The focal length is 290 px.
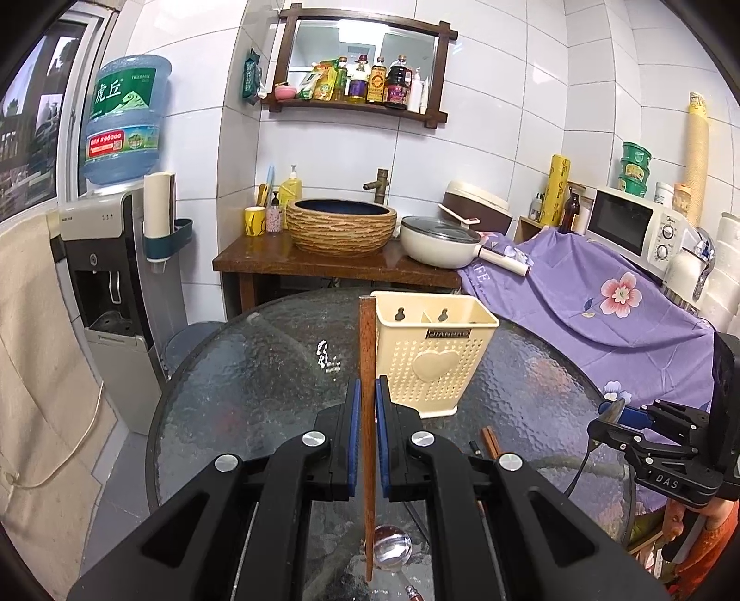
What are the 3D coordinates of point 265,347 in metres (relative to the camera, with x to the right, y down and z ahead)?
(-0.178, 0.062, 0.461)

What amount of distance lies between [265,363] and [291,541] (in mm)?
419

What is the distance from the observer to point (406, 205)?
1.209m

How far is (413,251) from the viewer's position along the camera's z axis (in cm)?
90.5

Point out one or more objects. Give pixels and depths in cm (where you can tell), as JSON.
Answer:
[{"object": "brown wooden chopstick", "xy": [367, 370]}, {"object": "round glass counter", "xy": [259, 383]}, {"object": "cream perforated plastic utensil holder", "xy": [434, 356], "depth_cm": 30.7}]

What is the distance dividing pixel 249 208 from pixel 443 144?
0.876m

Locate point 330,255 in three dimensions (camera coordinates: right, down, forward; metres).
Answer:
(-0.121, -0.176, 0.883)

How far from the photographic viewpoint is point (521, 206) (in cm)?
123.8

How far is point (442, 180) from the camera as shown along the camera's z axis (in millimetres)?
1161

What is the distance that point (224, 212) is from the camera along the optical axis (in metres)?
0.823

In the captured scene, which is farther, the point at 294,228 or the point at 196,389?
the point at 294,228

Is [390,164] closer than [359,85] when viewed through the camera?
No

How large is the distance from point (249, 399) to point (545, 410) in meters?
0.467

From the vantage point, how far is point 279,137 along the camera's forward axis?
100.1 cm

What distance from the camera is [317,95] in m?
0.859

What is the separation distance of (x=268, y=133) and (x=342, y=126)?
1.046 feet

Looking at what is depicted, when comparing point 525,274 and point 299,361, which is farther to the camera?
point 525,274

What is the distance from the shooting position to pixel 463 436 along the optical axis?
1.123ft
